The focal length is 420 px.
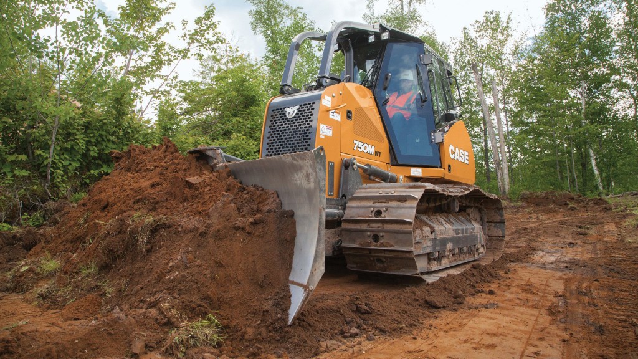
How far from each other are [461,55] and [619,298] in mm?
26130

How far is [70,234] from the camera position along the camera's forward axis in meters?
4.01

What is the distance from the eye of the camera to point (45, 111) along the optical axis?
6348mm

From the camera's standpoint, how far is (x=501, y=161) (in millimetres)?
22641

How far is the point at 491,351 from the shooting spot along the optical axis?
291cm

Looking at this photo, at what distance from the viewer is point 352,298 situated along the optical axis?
380 cm

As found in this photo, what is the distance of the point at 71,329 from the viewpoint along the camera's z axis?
248 cm

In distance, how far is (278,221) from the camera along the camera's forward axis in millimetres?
3406

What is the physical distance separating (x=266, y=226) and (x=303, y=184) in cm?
46

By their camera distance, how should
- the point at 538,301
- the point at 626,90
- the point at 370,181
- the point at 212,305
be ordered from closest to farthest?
1. the point at 212,305
2. the point at 538,301
3. the point at 370,181
4. the point at 626,90

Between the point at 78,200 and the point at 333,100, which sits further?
the point at 78,200

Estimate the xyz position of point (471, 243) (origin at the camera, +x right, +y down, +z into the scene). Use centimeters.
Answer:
(216, 90, 587)

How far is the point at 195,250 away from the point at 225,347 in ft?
2.53

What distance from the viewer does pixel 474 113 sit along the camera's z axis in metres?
29.7

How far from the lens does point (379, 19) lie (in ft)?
93.5

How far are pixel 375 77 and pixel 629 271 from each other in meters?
4.27

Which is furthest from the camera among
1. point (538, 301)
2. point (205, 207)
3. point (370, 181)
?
point (370, 181)

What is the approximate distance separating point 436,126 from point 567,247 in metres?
4.08

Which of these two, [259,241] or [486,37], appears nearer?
[259,241]

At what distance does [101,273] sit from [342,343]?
6.46 feet

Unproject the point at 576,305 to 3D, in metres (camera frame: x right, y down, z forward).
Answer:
(2.50, 1.22, 4.06)

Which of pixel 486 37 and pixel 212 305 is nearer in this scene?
pixel 212 305

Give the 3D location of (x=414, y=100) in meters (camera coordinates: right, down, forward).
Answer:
(1.29, -1.08, 5.68)
